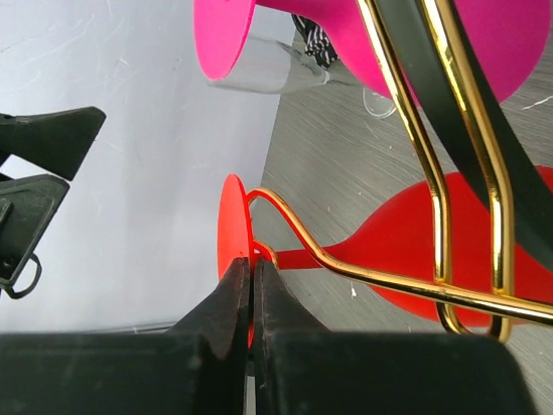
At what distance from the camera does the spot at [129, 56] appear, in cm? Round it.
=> The depth is 62 centimetres.
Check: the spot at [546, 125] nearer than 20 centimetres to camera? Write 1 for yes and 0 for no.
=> 0
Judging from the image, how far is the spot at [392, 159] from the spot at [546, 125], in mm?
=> Approximately 162 millimetres.
